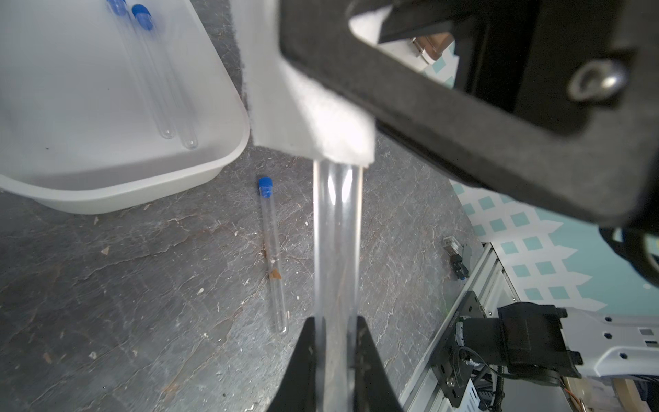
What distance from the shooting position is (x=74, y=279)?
0.16 m

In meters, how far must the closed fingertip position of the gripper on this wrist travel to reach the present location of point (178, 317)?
0.16

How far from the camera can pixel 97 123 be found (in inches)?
7.90

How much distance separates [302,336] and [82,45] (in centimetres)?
31.5

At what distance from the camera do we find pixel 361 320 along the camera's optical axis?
0.09 m

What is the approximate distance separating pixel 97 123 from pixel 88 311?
0.15m

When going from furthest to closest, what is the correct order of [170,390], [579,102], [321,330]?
[170,390], [321,330], [579,102]

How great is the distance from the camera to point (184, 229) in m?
0.21

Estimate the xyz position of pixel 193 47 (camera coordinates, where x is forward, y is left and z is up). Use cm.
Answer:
(24.0, 14.6, 15.0)

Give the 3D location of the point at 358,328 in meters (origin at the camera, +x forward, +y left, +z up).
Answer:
(0.083, -0.009, -0.043)

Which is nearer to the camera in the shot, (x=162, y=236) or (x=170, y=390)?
(x=170, y=390)

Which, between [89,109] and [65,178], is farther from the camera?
[89,109]

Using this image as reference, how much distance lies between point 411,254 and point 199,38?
0.40m

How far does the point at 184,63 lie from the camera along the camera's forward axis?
257 mm

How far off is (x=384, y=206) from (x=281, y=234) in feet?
0.67

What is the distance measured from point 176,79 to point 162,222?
15.6 cm

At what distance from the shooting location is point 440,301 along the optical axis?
405mm

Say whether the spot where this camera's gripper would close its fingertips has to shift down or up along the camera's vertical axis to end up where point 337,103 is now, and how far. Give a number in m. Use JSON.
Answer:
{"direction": "up", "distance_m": 0.072}

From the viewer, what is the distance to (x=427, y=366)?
0.34 meters

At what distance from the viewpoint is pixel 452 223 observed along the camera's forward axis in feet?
1.74

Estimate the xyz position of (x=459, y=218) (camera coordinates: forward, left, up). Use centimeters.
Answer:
(56.2, -30.9, -4.2)

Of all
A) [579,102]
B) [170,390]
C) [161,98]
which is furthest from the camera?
[161,98]

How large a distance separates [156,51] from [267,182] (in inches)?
7.03

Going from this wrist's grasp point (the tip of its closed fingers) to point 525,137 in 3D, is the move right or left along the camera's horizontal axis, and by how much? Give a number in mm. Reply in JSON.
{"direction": "right", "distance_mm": 39}

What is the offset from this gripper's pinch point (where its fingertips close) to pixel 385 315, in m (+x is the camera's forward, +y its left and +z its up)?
(0.226, -0.075, -0.100)

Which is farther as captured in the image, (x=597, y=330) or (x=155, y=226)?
(x=597, y=330)

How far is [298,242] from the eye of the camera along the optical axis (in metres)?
0.28
